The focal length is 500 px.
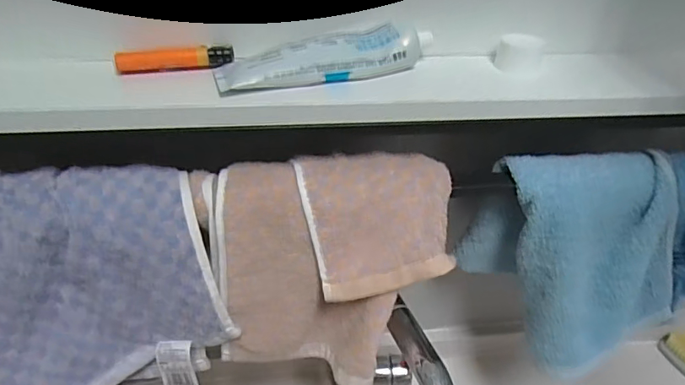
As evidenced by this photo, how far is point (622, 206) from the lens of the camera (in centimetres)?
39.0

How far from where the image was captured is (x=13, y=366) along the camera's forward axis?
1.160ft

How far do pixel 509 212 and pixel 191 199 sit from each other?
26.0 centimetres

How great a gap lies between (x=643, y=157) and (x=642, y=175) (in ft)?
0.06

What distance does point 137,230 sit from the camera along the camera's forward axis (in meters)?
0.34

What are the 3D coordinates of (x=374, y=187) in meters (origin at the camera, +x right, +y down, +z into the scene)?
(0.022, -0.003, 0.354)

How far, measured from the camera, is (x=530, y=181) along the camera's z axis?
14.90 inches

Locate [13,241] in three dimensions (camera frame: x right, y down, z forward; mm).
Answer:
(-216, 32, 328)

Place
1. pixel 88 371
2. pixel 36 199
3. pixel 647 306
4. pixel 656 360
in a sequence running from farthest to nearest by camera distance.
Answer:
pixel 656 360 > pixel 647 306 > pixel 88 371 > pixel 36 199

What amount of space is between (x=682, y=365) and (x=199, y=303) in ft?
2.02

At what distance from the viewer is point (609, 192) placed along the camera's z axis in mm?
384

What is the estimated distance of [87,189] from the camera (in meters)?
0.34

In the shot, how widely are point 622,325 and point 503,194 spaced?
0.16 m

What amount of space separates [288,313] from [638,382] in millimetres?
590

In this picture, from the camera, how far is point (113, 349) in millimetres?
384

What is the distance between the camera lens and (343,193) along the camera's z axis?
35.3 cm

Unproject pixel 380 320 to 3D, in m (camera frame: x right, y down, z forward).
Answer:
(0.028, 0.094, 0.368)

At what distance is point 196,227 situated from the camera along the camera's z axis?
34.8cm

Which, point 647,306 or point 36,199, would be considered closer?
point 36,199

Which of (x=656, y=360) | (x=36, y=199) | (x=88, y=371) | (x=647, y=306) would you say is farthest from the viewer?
(x=656, y=360)

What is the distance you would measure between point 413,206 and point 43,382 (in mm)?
296

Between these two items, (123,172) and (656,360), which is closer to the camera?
(123,172)
